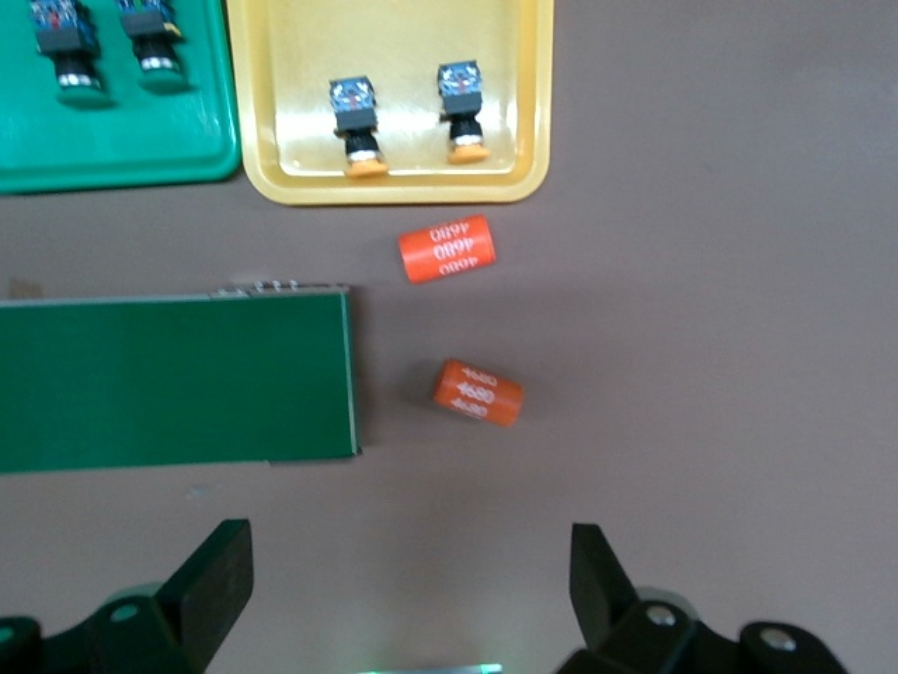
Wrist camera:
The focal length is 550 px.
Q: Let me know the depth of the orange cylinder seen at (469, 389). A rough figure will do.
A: 0.52 metres
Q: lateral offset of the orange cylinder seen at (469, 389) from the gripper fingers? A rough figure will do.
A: right by 0.03 metres
